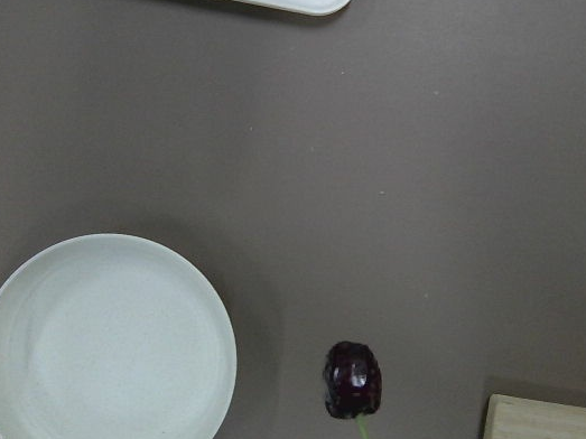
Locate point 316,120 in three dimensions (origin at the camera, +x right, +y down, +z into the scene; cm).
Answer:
(1.8, -7.6, 39.3)

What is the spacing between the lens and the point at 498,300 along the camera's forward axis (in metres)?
0.40

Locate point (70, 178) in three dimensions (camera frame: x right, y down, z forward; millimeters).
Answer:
(-166, -31, 394)

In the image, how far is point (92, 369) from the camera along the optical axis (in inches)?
15.40

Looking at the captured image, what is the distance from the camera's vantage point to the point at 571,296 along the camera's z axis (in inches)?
15.54

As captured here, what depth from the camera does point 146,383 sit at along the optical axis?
1.286 feet

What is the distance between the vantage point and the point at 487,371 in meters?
0.40

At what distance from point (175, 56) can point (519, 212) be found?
28.9 centimetres

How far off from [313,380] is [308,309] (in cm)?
5.4

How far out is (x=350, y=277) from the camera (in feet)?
1.29

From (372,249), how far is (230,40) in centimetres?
19.2

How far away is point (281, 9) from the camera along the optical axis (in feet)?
1.28

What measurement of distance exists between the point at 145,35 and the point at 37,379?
0.26m

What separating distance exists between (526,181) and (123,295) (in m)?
0.32

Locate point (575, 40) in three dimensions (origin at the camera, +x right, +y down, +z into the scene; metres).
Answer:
(0.220, -0.139, 0.391)

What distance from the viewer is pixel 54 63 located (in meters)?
0.39

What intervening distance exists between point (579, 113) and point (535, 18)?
0.269 feet

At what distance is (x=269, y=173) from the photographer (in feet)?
1.29
